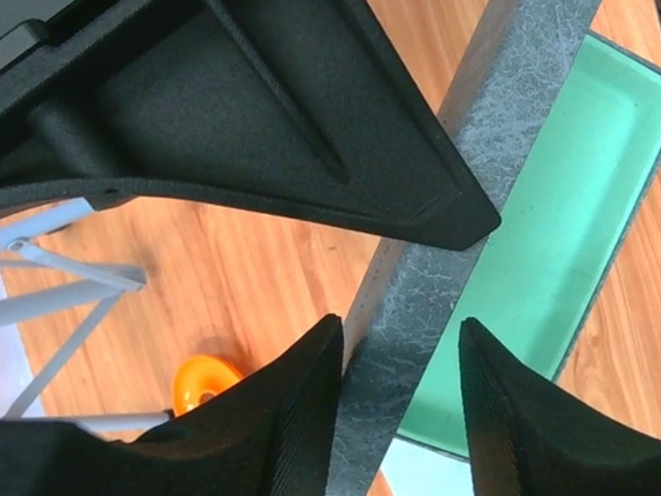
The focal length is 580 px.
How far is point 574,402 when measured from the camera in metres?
0.082

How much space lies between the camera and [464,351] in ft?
0.408

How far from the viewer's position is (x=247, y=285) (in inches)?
18.93

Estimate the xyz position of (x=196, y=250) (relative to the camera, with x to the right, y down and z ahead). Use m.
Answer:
(-0.111, 0.002, 0.508)

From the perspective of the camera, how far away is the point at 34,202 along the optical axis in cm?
11.6

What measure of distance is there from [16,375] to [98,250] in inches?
9.10

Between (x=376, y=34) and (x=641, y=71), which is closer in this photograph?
(x=376, y=34)

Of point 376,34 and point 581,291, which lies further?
point 581,291

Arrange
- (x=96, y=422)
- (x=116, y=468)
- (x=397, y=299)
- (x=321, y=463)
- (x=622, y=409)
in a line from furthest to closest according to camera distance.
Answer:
1. (x=96, y=422)
2. (x=622, y=409)
3. (x=397, y=299)
4. (x=321, y=463)
5. (x=116, y=468)

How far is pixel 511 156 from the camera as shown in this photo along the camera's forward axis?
0.131m

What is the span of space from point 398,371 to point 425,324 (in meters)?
0.013

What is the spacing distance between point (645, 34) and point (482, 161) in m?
0.215

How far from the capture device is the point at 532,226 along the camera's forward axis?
0.597ft

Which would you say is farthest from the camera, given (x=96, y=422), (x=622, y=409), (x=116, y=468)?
(x=96, y=422)

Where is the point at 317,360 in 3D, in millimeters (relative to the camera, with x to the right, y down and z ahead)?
(-2, 21, 107)

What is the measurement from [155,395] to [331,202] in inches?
19.99

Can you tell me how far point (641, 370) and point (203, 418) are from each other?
306mm

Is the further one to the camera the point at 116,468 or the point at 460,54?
the point at 460,54

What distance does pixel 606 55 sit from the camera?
7.11 inches

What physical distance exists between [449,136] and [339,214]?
0.034 meters

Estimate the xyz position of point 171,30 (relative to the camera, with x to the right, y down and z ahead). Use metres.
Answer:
(-0.031, -0.042, 0.117)

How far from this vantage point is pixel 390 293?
0.135m

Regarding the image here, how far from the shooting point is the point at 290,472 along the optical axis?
80 millimetres
